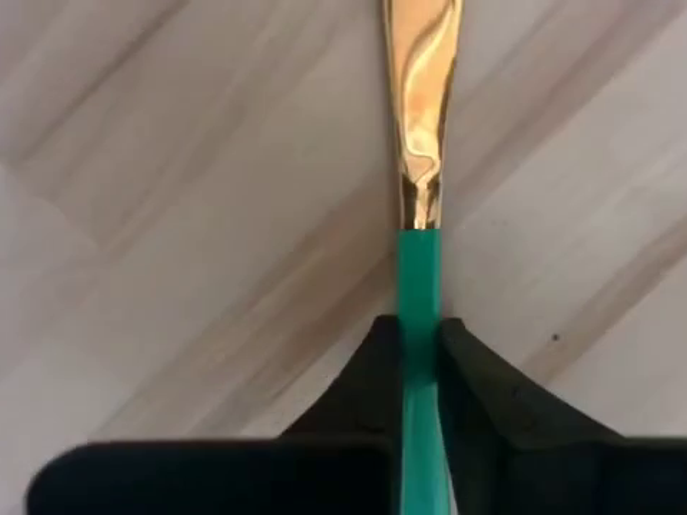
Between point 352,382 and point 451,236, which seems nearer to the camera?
point 352,382

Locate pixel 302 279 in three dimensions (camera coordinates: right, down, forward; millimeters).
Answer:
(-9, 5, 100)

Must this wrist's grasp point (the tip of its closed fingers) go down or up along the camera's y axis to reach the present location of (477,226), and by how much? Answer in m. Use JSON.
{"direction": "up", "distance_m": 0.026}

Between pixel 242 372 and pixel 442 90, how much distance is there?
0.241 feet

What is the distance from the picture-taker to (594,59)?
89 millimetres

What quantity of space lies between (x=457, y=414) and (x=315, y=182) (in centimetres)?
5.2

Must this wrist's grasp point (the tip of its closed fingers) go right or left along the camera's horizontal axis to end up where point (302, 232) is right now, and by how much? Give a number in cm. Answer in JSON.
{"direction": "left", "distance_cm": 2.4}

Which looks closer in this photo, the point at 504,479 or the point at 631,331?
the point at 504,479

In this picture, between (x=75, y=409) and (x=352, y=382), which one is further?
(x=75, y=409)

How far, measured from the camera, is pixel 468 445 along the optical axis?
0.068 metres

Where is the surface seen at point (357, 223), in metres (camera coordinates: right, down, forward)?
(0.003, -0.007, 0.097)

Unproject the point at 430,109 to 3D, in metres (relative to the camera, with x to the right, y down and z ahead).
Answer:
(0.017, -0.029, 0.091)

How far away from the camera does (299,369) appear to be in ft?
0.342

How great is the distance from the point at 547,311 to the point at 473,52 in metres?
0.057

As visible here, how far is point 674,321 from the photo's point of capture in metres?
0.100

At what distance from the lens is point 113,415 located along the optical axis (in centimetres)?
10.5

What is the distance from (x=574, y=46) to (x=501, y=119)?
0.78 inches

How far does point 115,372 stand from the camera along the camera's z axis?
103 mm

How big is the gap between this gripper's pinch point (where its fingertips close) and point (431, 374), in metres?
0.022

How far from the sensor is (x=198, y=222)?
96 millimetres

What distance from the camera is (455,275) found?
0.098 metres

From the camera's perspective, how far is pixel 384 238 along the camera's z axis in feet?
0.322

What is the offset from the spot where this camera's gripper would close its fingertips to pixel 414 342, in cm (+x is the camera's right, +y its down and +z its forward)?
(-0.1, -0.1, -1.1)

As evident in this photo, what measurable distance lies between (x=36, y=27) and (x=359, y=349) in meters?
0.085
